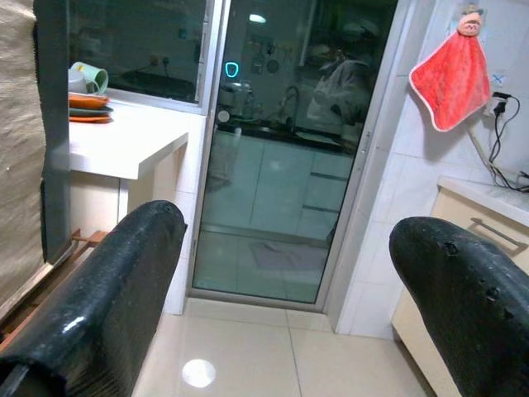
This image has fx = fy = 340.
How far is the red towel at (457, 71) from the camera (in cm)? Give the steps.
True size ≈ 22.8 cm
Edge pixels: (436, 50), (487, 100)
Size in pixels = √((487 − 436)² + (100 − 50)²) = 71 px
Depth = focal length × true size / size in pixels = 340 × 22.8 / 71 = 109.2 cm
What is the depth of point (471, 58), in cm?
102.2
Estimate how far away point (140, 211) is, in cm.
8.8
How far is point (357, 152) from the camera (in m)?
1.295
